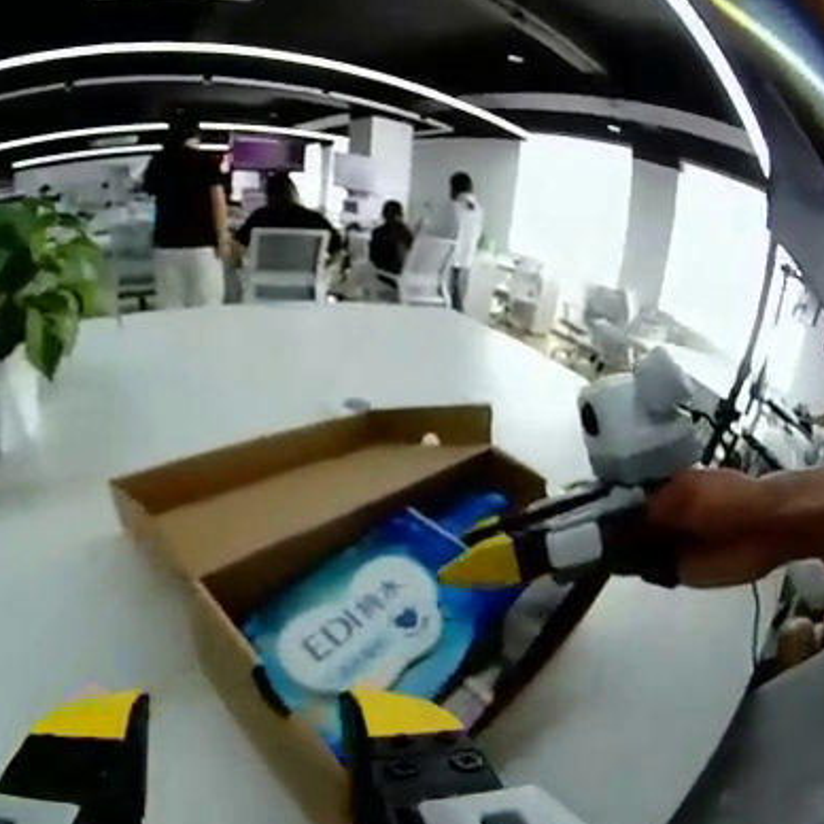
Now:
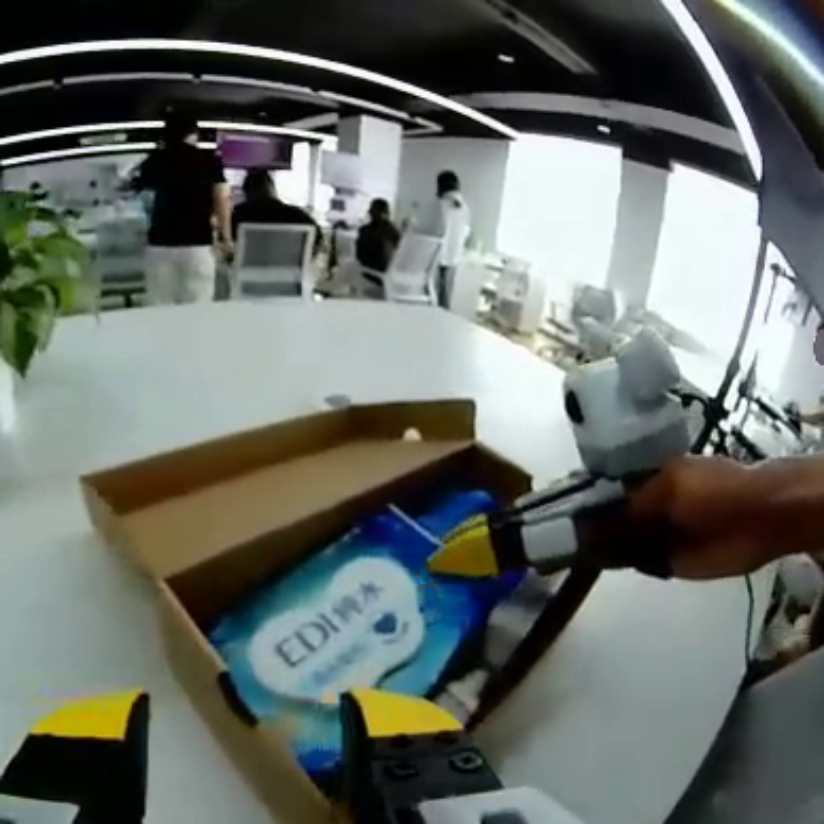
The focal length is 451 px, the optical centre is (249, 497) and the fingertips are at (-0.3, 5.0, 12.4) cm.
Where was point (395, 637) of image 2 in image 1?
[415, 631]
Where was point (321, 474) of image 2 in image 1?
[343, 478]
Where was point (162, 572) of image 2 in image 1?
[198, 572]
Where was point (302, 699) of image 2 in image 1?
[328, 691]
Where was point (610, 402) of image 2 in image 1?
[627, 413]
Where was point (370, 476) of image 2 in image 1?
[390, 481]
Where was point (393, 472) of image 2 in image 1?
[412, 477]
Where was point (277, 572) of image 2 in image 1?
[302, 571]
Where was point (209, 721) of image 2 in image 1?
[237, 714]
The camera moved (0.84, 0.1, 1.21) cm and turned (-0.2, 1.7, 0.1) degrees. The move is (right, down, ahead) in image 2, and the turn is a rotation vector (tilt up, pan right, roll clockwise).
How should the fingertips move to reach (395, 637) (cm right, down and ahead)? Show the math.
Same point in image 1: (415, 631)
Lens distortion: too large to triangulate
Depth by eye ≈ 24.0 cm
Right of the camera ≈ 8.3 cm
Down from the camera ≈ 8.0 cm
From the fingertips = (right, down, depth) - fingertips = (8.3, 8.0, 24.0) - (-0.3, 5.0, 12.4) = (8.6, 3.0, 11.6) cm
Between the fingers? no
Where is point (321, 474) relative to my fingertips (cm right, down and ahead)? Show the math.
Same point in image 1: (343, 478)
Lens distortion: small
With the camera's turn undone = (343, 478) rotated by (0.2, -1.7, -0.1) degrees = (329, 476)
Disparity in x = 329 - 321 = 8 px, too small to triangulate
Depth by eye ≈ 35.9 cm
Right of the camera = (x - centre x) · depth / focal length = (321 - 249) · 35.9 / 451 = 5.7 cm
Down from the camera = (y - centre y) · depth / focal length = (474 - 497) · 35.9 / 451 = -1.8 cm
From the fingertips = (right, down, depth) - fingertips = (5.7, -1.8, 35.9) - (-0.3, 5.0, 12.4) = (6.0, -6.8, 23.5) cm
Between the fingers? no
